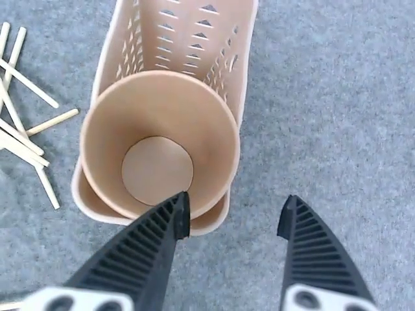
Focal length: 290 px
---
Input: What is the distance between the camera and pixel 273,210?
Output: ~32.4 centimetres
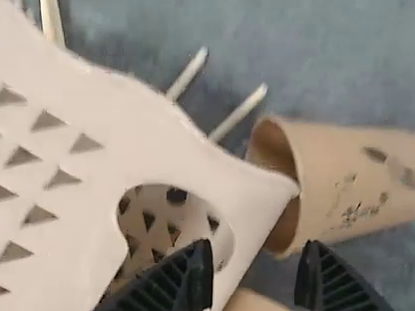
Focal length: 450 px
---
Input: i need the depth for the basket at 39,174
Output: ~18.1 centimetres
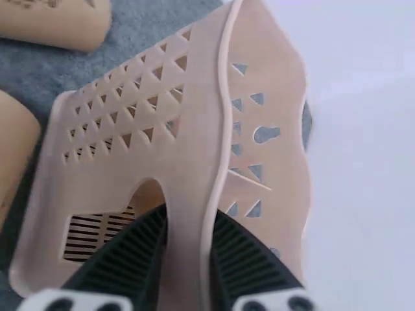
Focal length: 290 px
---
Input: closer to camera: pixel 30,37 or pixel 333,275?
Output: pixel 30,37
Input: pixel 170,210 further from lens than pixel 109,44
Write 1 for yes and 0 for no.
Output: 0
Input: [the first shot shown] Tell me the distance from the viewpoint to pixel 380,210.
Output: ~34.2 centimetres
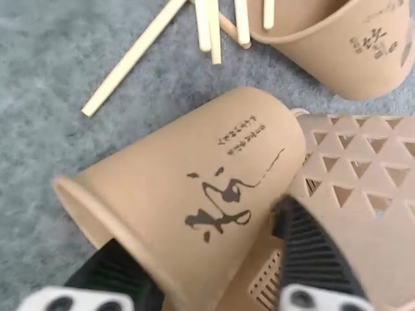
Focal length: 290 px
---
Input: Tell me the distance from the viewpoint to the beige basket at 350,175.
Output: ~13.4 centimetres
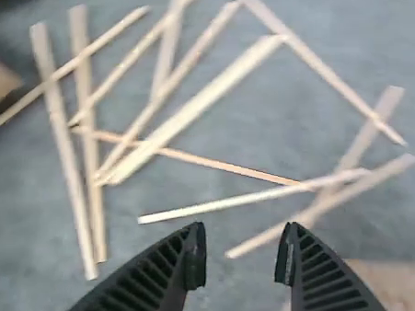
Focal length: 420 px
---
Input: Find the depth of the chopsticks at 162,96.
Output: ~35.4 centimetres
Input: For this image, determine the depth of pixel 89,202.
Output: ~32.2 centimetres
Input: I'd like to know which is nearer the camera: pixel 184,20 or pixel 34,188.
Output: pixel 34,188
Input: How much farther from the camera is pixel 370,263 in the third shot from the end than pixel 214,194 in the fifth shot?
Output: 11.3 centimetres
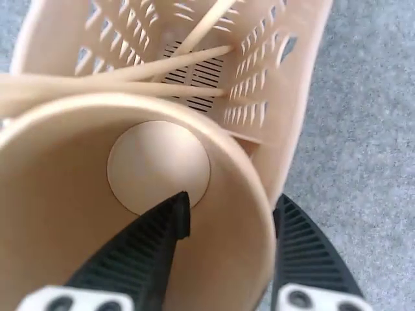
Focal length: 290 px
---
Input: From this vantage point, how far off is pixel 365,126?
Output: ~23.2 centimetres
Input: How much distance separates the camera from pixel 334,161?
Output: ~23.7 centimetres
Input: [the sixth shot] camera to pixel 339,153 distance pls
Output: ~23.6 centimetres
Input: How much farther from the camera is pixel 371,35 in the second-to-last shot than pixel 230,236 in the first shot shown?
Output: 8.3 centimetres
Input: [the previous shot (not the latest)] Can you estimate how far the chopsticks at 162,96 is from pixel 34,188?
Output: ~12.3 centimetres
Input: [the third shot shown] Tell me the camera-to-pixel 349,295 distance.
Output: ~45.4 centimetres
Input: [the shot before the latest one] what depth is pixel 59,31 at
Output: ~34.1 centimetres
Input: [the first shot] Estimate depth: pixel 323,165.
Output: ~33.9 centimetres
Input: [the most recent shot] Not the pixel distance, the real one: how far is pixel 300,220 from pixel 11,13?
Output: ~24.7 centimetres
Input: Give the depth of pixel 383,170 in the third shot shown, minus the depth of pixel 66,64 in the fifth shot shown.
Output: 15.7 centimetres
